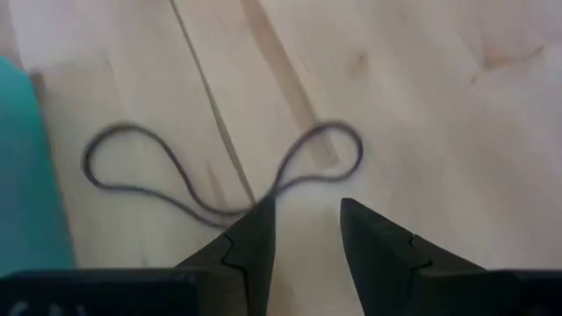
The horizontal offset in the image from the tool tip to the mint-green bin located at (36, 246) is 10.9 centimetres to the left.
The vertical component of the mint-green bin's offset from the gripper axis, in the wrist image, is 1.5 centimetres down.
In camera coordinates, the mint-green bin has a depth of 11.3 centimetres.
